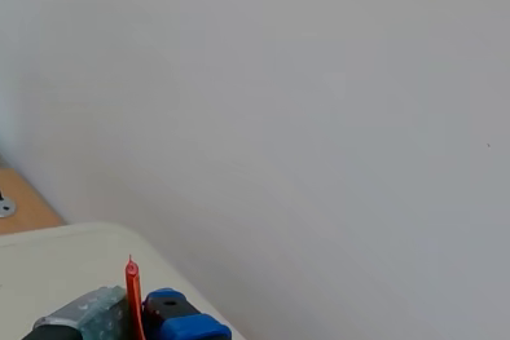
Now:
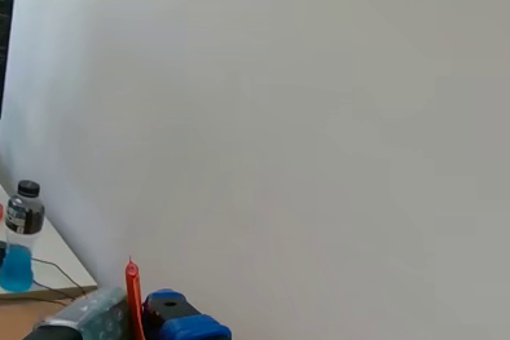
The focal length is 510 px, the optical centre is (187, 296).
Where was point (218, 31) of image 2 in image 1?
out of view
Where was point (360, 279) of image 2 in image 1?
[259, 116]
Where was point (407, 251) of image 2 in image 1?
[303, 80]
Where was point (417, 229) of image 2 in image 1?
[313, 55]
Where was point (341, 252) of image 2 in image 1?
[240, 89]
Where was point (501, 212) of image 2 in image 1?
[392, 27]
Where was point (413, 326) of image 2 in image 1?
[308, 159]
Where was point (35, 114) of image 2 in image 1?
out of view
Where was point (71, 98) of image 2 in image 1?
out of view
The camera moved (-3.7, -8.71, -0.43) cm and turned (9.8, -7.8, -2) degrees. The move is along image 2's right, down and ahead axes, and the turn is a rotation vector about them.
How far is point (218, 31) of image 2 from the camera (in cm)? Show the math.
In image 1: out of view, so can't triangulate
Depth by eye ≈ 77.6 cm
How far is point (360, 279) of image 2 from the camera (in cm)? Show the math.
In image 1: (259, 116)
Lens distortion: small
Corrected for the turn = (259, 116) rotated by (-9.8, 7.8, 2) degrees = (332, 209)
Parallax in y = 209 − 279 = -70 px
Pixels from centre = 209 − 296 = -87 px
Depth = (focal length × move down − pixels from centre × move ahead) ÷ parallax = (510 × (-8.71) − (-87) × (-0.43)) ÷ (-70) = (-4442.1 − 37.41) ÷ (-70) = -4479.51 ÷ (-70) = 64.0 cm
